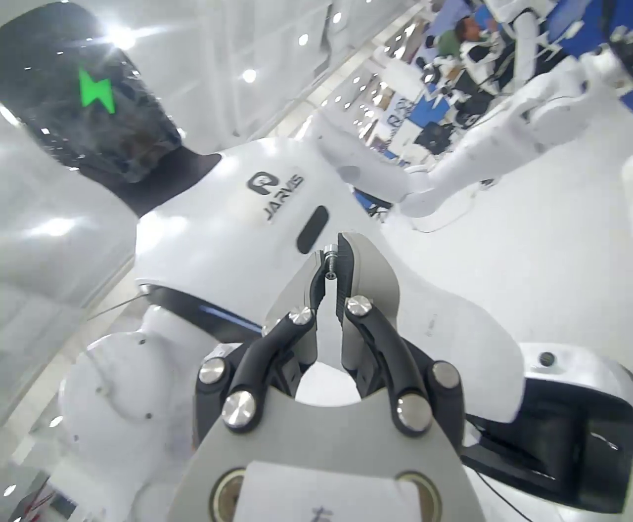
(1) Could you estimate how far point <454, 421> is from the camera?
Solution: Estimated at 60 mm.
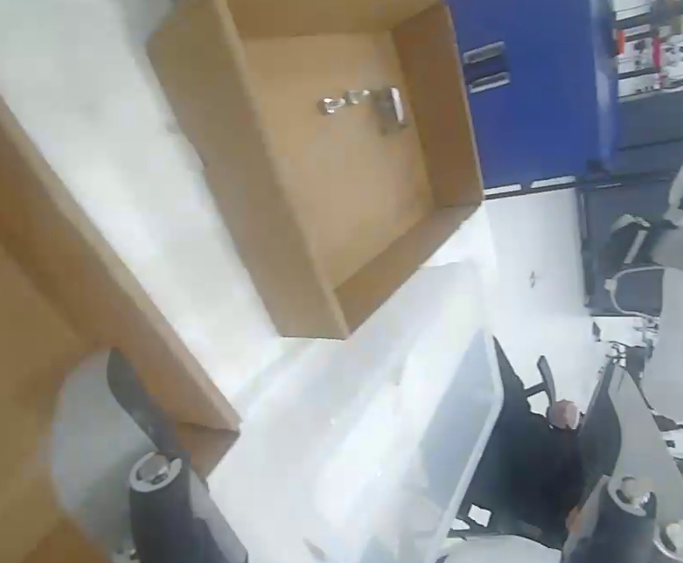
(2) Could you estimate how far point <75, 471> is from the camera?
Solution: Estimated at 89 mm.
